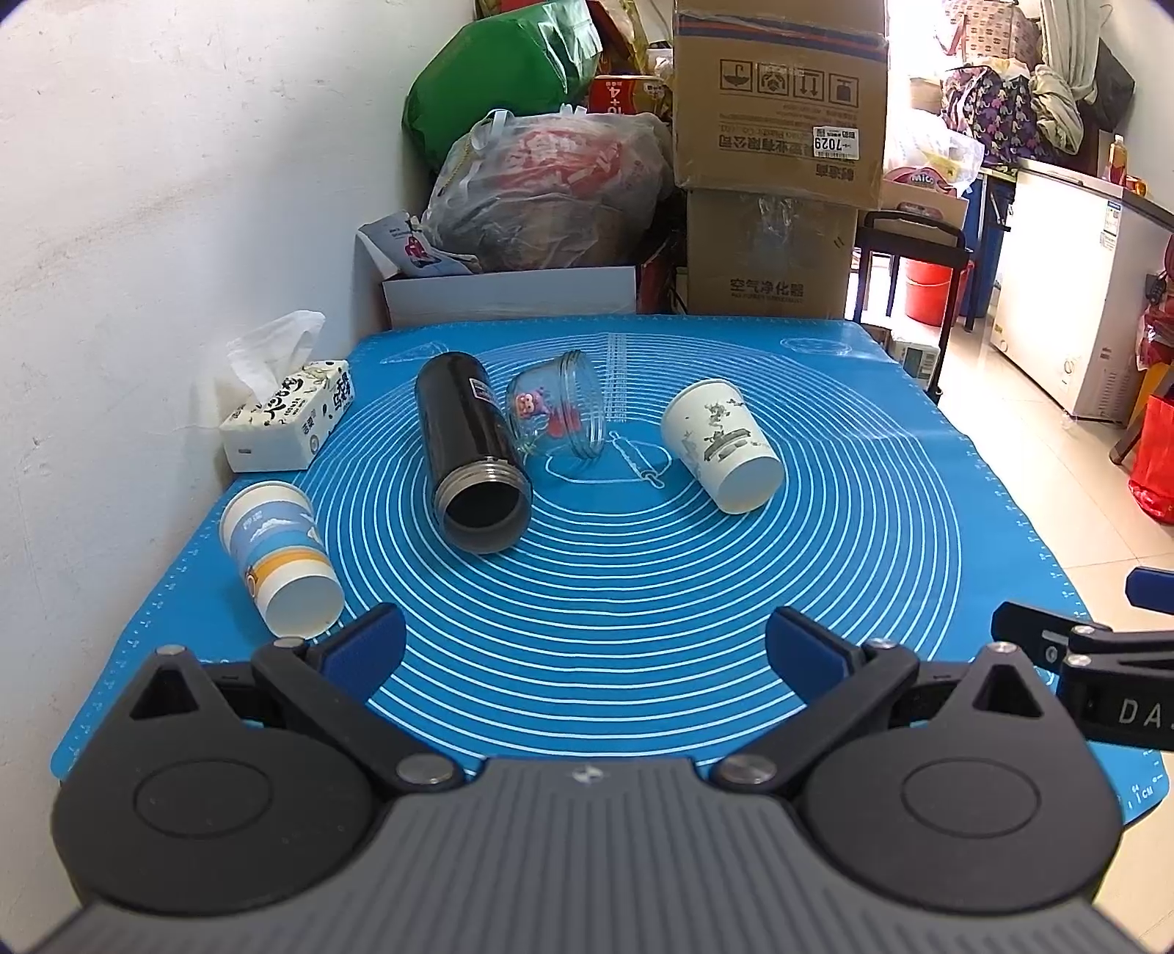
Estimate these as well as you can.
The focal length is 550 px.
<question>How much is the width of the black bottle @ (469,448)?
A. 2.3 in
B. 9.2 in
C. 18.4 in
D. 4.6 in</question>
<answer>A</answer>
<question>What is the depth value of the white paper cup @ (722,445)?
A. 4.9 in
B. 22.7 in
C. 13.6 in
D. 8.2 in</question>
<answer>C</answer>
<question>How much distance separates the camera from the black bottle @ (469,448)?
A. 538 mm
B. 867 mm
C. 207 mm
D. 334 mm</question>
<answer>D</answer>
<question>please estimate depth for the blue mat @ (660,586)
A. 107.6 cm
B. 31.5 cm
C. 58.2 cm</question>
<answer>B</answer>
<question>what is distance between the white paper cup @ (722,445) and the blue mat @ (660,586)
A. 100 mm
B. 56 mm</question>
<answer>A</answer>
